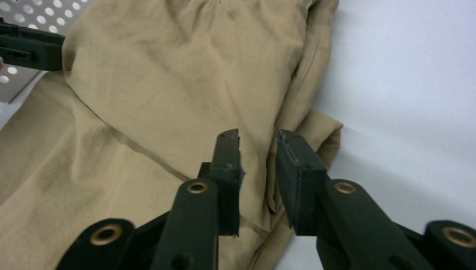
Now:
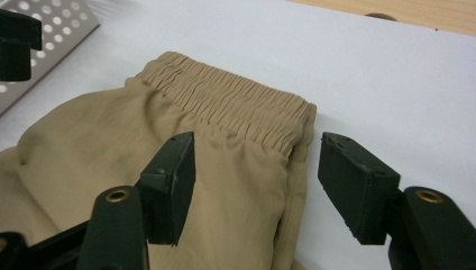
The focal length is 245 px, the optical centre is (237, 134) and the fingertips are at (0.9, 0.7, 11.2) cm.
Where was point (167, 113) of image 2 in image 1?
[189, 5]
